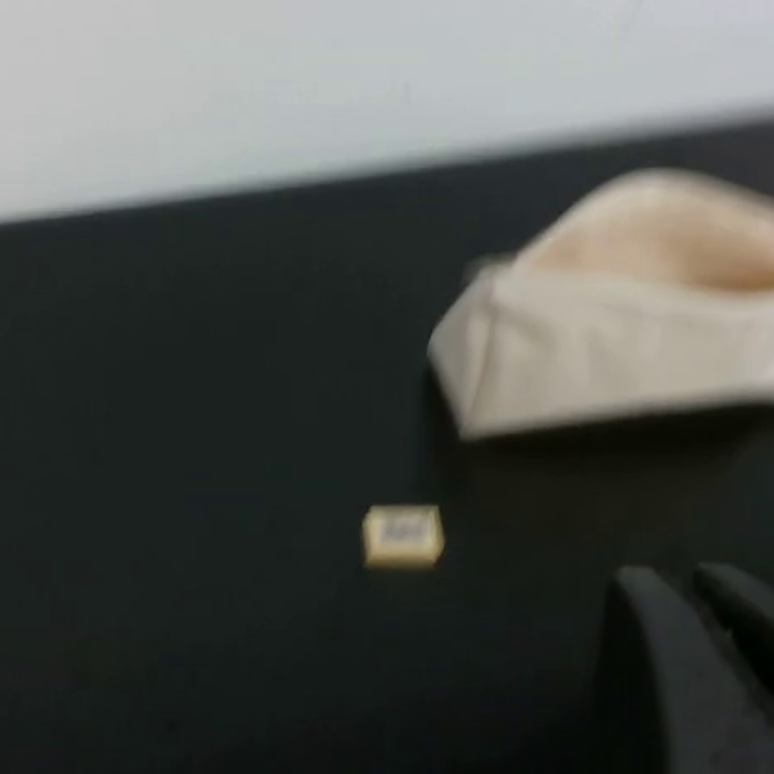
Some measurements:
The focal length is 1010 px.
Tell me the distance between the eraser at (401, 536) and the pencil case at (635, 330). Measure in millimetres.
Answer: approximately 139 millimetres
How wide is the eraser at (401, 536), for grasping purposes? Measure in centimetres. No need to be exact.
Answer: approximately 4 centimetres
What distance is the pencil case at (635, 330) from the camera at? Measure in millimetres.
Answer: approximately 455 millimetres
